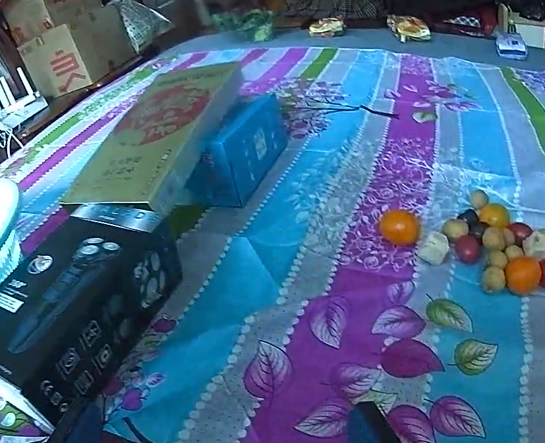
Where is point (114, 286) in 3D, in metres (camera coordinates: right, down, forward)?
(-0.115, 0.045, 0.278)

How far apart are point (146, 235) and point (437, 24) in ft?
5.198

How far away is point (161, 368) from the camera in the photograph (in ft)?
0.935

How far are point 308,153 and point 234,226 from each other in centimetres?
17.8

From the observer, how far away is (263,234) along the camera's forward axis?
0.408 m

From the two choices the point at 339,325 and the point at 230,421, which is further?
the point at 339,325

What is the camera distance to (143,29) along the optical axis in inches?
75.52

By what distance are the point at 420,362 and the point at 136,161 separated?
1.015 feet

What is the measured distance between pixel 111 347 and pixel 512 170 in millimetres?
518

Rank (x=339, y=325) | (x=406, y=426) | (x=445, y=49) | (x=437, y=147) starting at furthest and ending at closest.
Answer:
1. (x=445, y=49)
2. (x=437, y=147)
3. (x=339, y=325)
4. (x=406, y=426)

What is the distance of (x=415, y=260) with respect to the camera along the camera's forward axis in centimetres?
37.1

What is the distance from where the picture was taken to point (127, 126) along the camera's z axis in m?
0.434

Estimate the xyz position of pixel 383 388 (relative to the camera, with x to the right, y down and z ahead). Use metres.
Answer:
(0.082, 0.115, 0.264)

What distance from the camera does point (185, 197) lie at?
1.548ft

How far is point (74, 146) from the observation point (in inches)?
28.80

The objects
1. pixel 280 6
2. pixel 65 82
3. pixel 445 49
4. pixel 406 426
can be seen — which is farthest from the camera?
pixel 280 6

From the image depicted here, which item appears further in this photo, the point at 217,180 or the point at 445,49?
the point at 445,49

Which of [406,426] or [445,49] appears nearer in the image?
[406,426]

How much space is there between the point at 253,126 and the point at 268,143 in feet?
0.158

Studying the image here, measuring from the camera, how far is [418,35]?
998 millimetres

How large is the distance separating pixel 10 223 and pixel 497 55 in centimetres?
116.6

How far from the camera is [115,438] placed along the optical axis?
0.231 meters

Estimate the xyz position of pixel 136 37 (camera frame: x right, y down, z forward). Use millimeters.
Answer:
(-667, -998, 1895)
